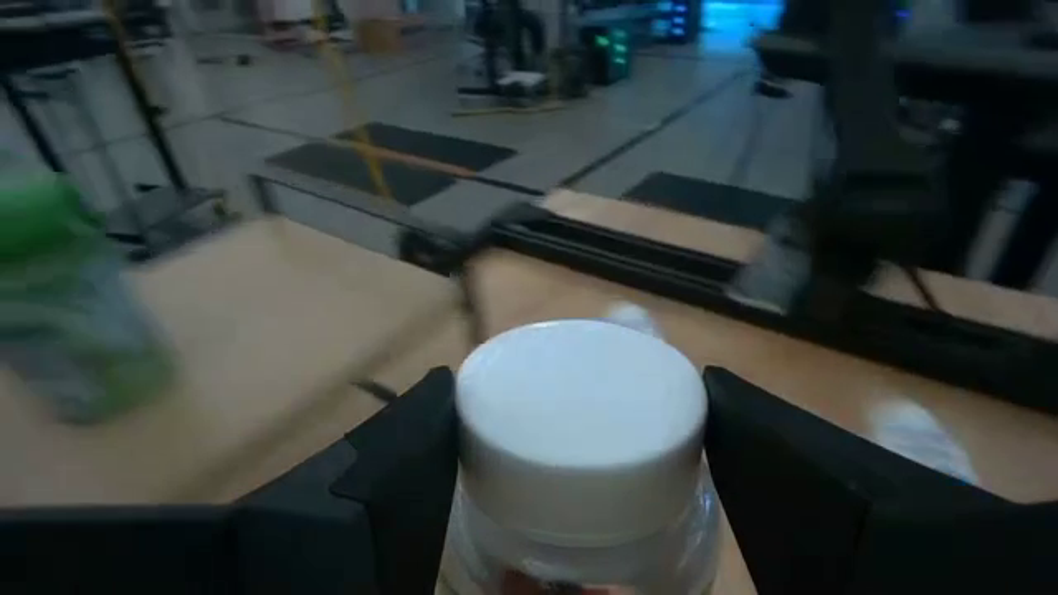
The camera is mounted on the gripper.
Input: If depth keying removed only the more distant of the green bottle located at (83, 349) and the white cap located at (579, 390), would the white cap located at (579, 390) stay in the picture?
1. yes
2. no
Output: 1
Input: The arm must reach the white cap located at (579, 390), starting from the green bottle located at (83, 349); which direction across the image is that, left or right?
1. left
2. right
Output: 2
Input: For a grab at the centre of this view, which way would the grab be too far relative to the green bottle located at (83, 349), left or right?
1. right
2. left
Output: 1
Input: In a depth image where larger numbers mean farther from the camera, which would have the larger value, the green bottle located at (83, 349) or the white cap located at (579, 390)?
1. the green bottle
2. the white cap
Output: 1
